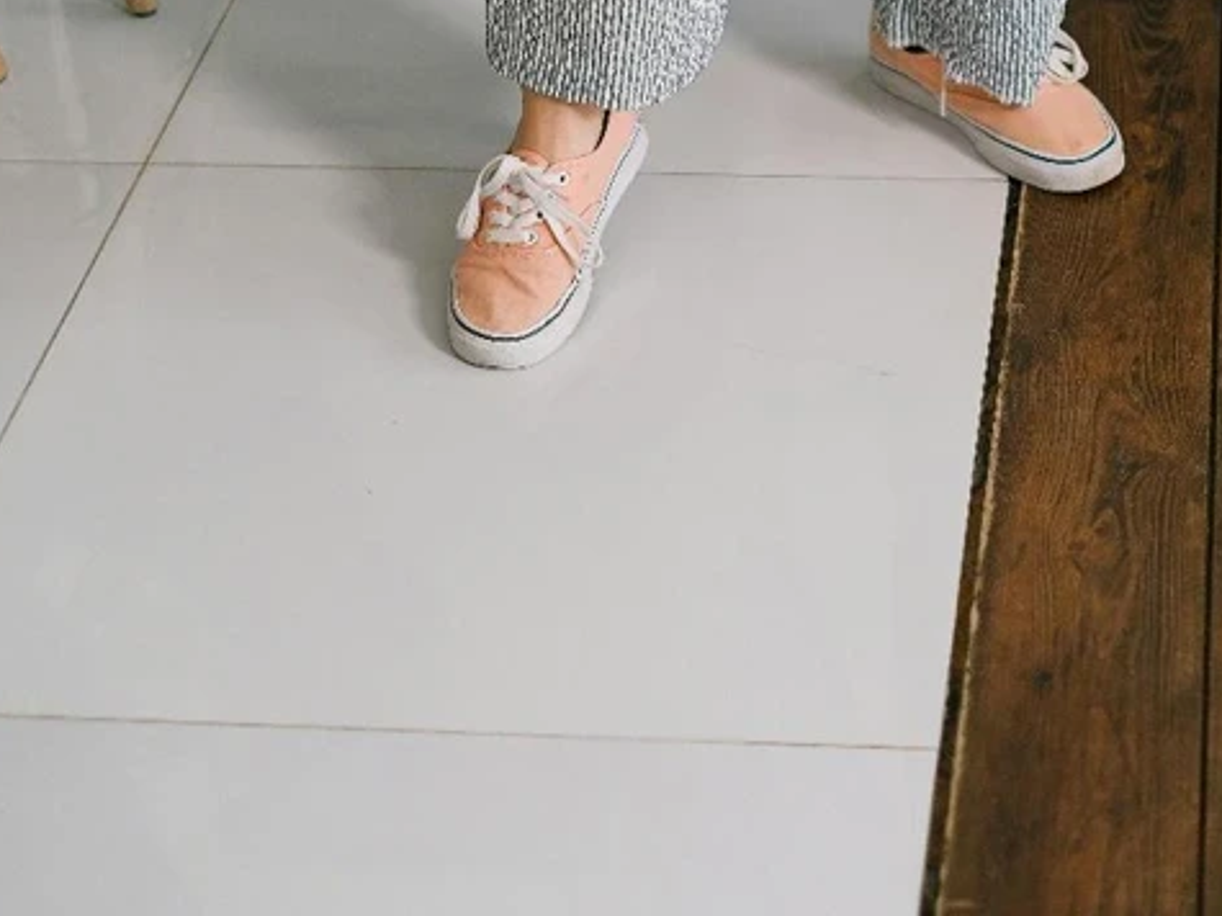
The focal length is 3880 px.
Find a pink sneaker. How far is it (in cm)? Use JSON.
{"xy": [536, 248], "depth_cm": 252.1}
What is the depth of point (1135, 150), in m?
2.682
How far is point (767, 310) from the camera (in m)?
2.554
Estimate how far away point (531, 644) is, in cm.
232.3
